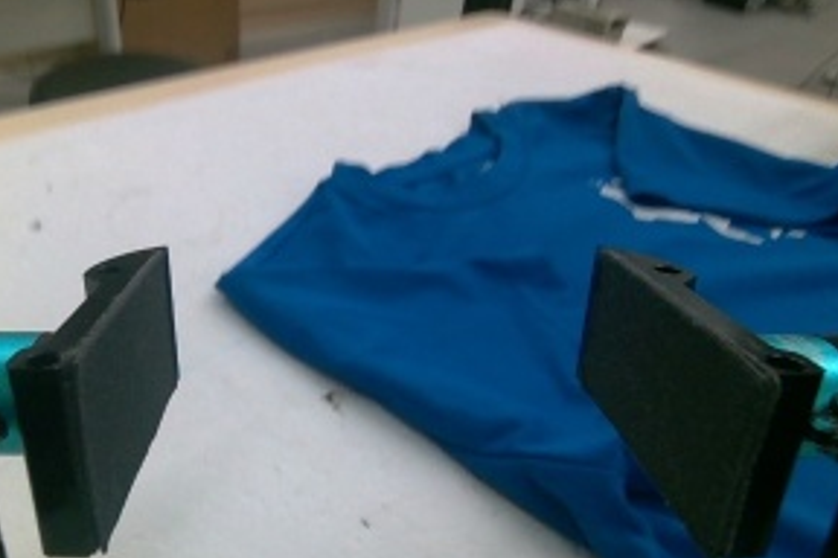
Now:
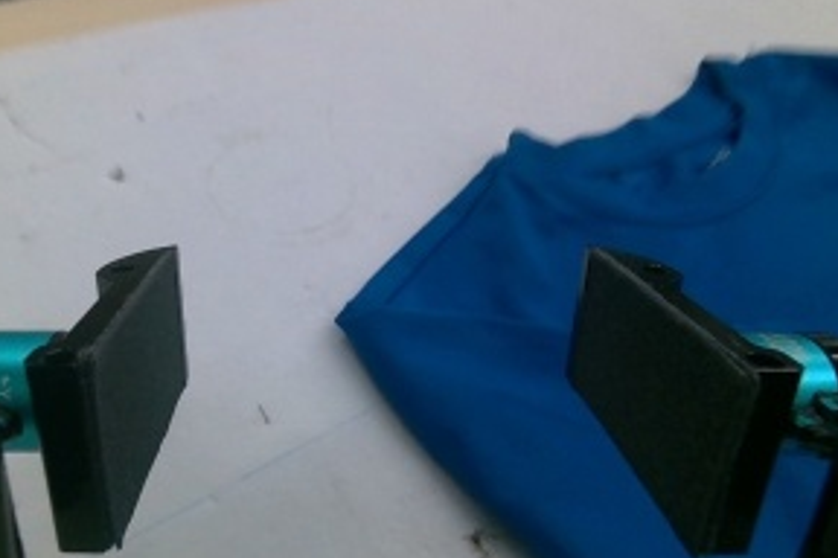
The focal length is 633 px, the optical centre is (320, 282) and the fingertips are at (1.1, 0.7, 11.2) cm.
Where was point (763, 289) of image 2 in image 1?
[522, 238]
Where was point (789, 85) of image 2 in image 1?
[531, 121]
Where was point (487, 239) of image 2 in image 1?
[322, 228]
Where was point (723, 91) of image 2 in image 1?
[487, 130]
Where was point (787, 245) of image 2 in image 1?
[537, 212]
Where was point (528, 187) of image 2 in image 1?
[347, 194]
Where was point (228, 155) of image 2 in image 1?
[122, 205]
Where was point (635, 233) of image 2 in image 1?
[431, 216]
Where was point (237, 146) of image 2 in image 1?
[128, 199]
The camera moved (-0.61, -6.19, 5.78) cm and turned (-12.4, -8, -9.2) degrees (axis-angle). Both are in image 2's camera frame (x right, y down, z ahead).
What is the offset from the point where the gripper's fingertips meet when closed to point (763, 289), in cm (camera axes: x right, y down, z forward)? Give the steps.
Match in image 1: (522, 238)
Lens distortion: small
Corrected for the turn = (522, 238) rotated by (12.4, 8, 9.2) degrees = (650, 134)
Parallax in y = 134 - 289 = -155 px
Pixels from centre = 134 - 282 = -148 px
Depth = (focal length * move down - pixels from centre * move ahead) / parallax = (633 * (-6.19) - (-148) * 5.78) / (-155) = (-3918.27 - (-855.44)) / (-155) = -3062.83 / (-155) = 19.8 cm
Right of the camera: about 14.1 cm
Down from the camera: about 0.2 cm
Offset = (right, down, depth) - fingertips = (14.1, 0.2, 19.8) - (1.1, 0.7, 11.2) = (13.0, -0.5, 8.6) cm
Would closing now pinch that exact spot? no
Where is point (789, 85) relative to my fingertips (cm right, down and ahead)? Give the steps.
Match in image 1: (531, 121)
Lens distortion: small
Corrected for the turn = (531, 121) rotated by (12.4, 8, 9.2) degrees = (696, -1)
Parallax in x = 696 - 789 = -93 px
Pixels from centre = 696 - 320 = 376 px
Depth = (focal length * move right - pixels from centre * move ahead) / parallax = (633 * (-0.61) - 376 * 5.78) / (-93) = (-386.13 - 2173.28) / (-93) = -2559.41 / (-93) = 27.5 cm
Right of the camera: about 20.7 cm
Down from the camera: about -8.7 cm
Offset = (right, down, depth) - fingertips = (20.7, -8.7, 27.5) - (1.1, 0.7, 11.2) = (19.6, -9.4, 16.3) cm
Would closing now pinch that exact spot? no
